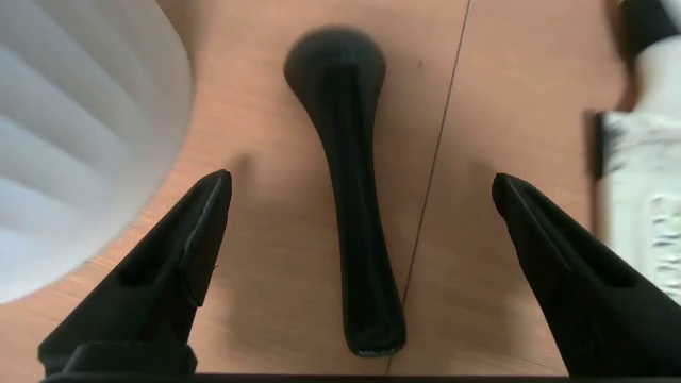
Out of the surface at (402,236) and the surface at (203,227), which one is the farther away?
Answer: The surface at (402,236).
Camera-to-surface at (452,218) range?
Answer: 160 mm.
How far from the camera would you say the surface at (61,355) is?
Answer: 60 mm.
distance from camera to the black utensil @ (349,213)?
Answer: 146 mm.
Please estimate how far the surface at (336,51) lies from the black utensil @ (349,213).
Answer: 78 mm.
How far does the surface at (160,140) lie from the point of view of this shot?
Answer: 152 mm.
